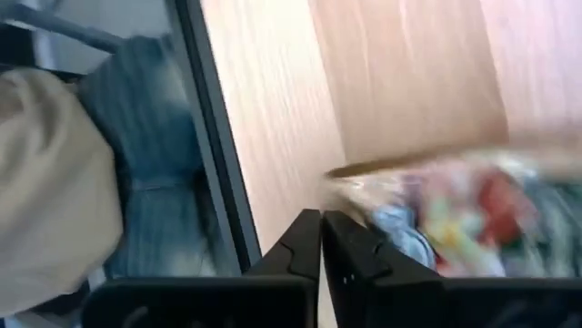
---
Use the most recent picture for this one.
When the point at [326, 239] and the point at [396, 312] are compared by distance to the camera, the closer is the point at [396, 312].
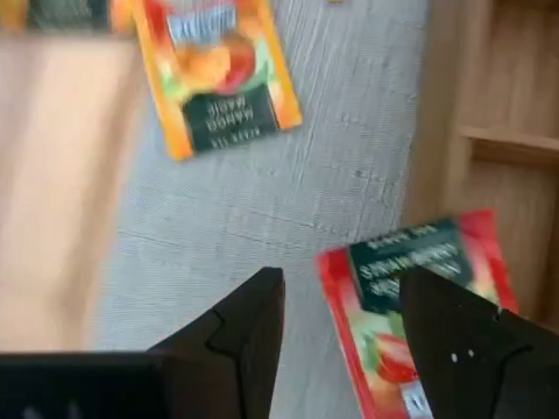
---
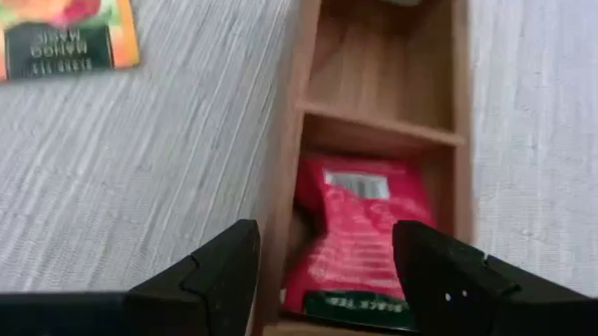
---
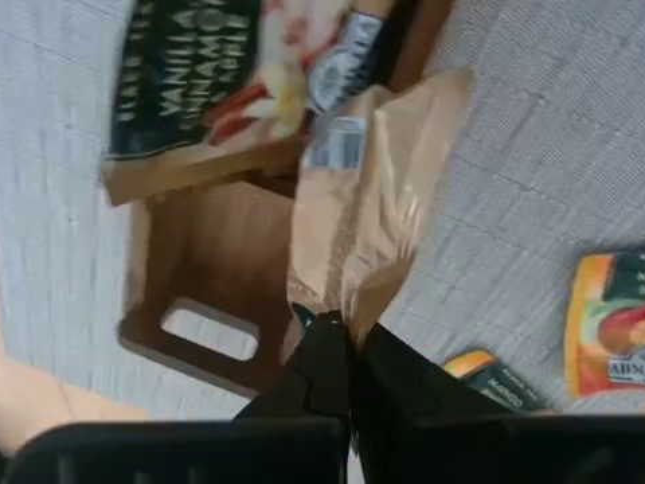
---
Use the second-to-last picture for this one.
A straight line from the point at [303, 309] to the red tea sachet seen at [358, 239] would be 3.3 centimetres long.
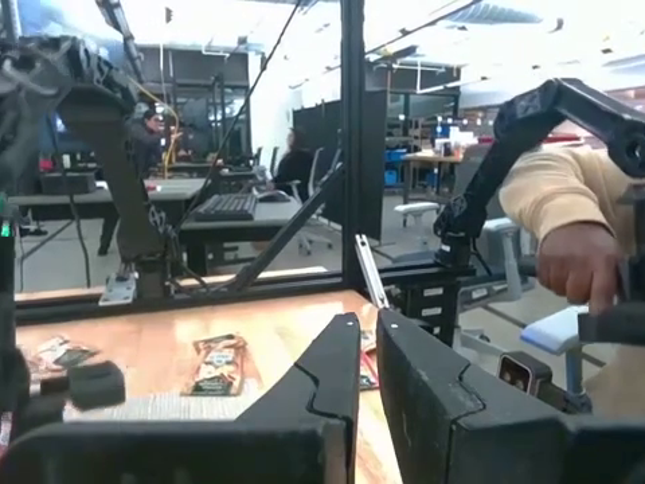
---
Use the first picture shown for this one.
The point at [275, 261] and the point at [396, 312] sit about 2.6 centimetres from each other.
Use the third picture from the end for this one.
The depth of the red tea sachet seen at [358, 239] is 12.6 centimetres.
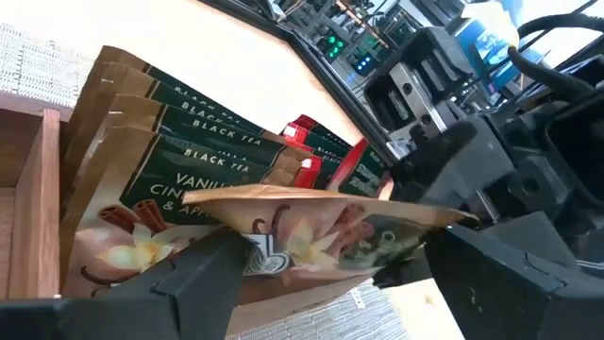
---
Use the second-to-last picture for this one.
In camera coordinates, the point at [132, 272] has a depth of 77.9 centimetres.
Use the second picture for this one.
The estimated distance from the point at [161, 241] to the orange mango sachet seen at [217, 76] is 8.4 centimetres.
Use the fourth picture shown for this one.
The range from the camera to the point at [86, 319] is 27.2 centimetres.
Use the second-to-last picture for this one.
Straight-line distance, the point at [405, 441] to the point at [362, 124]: 75.9 centimetres.
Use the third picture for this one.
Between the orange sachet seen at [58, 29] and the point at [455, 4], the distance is 18.9 centimetres.
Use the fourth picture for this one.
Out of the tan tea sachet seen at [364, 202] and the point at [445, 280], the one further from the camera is the point at [445, 280].
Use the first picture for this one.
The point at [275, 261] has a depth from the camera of 6.3 centimetres.
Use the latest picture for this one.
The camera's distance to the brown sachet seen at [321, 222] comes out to 8.7 centimetres.
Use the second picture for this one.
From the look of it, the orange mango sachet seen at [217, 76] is 18.3 centimetres from the camera.
